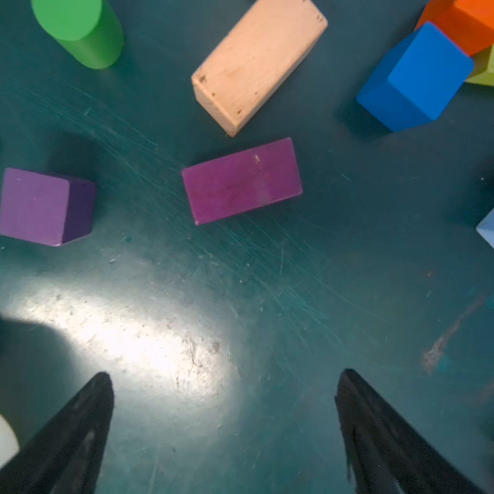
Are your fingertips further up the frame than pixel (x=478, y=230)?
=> no
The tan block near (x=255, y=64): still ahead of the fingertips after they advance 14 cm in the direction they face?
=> no
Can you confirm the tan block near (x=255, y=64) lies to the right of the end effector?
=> yes
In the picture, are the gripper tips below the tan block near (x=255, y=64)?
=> yes
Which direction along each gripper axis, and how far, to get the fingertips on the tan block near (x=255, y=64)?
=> right 1.6 cm, up 9.6 cm, forward 7.9 cm
